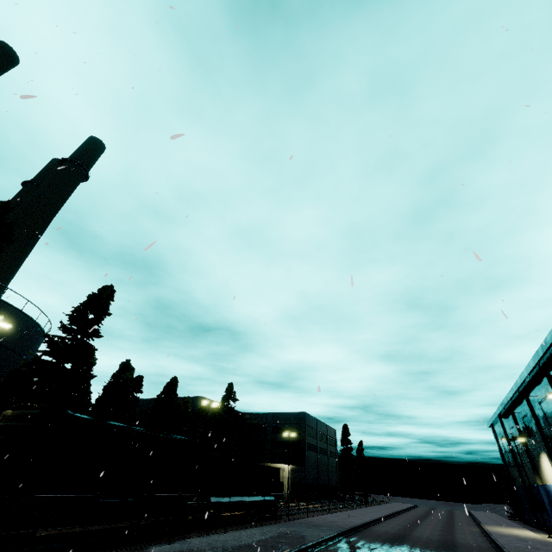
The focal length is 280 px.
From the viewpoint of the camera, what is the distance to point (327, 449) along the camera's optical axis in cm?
6850

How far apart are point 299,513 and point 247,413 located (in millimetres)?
36358

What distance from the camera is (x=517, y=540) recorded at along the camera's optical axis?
26531 millimetres

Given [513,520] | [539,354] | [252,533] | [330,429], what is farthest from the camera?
[330,429]

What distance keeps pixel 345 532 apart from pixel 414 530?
455 inches

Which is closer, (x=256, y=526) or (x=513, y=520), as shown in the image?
(x=256, y=526)

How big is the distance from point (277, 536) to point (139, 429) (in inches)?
481

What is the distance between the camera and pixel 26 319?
25.2 m

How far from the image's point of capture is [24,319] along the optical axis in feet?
82.1

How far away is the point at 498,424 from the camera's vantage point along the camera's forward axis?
54625 mm

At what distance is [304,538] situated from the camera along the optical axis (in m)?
18.9

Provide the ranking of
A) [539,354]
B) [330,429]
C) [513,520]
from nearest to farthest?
[539,354]
[513,520]
[330,429]

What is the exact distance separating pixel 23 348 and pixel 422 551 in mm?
36471

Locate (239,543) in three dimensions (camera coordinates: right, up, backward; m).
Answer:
(-2.11, -15.45, -15.92)

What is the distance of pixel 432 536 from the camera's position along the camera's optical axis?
87.7 feet

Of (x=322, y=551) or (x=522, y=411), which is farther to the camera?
(x=522, y=411)

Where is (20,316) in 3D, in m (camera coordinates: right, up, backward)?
(-22.77, -3.65, -24.58)

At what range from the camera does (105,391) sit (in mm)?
42031

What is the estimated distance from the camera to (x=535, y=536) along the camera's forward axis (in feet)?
98.8

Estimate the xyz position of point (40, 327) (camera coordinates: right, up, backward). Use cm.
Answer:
(-2321, -505, -2716)

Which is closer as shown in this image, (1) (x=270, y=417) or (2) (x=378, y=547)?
(2) (x=378, y=547)

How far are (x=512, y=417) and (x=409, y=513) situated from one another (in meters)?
24.5

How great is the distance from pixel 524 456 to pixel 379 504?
34152 millimetres
